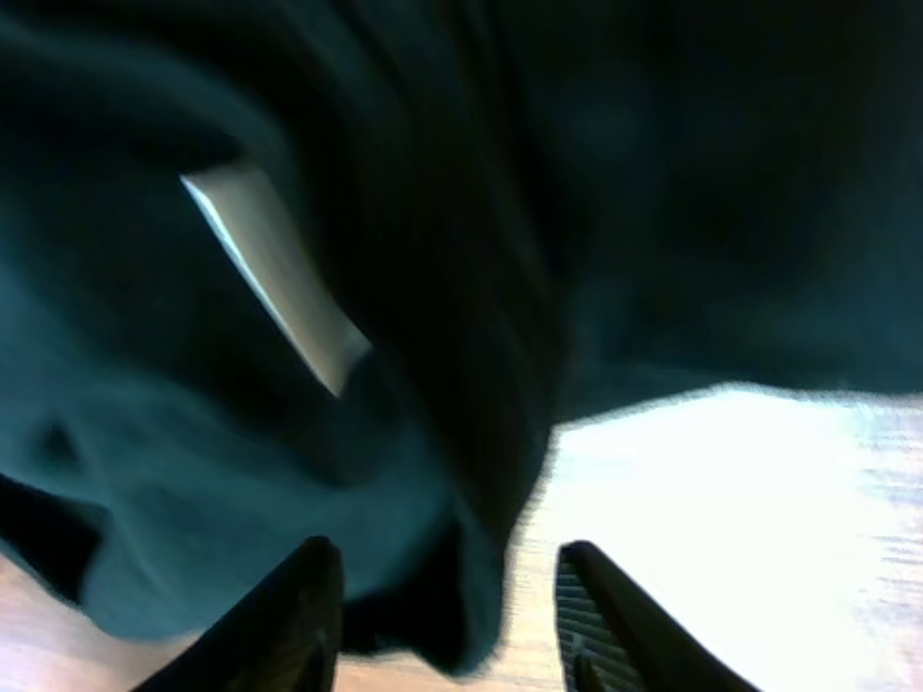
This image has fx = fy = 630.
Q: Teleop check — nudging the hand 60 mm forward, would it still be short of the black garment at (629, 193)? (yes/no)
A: no
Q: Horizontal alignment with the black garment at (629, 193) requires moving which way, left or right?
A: right
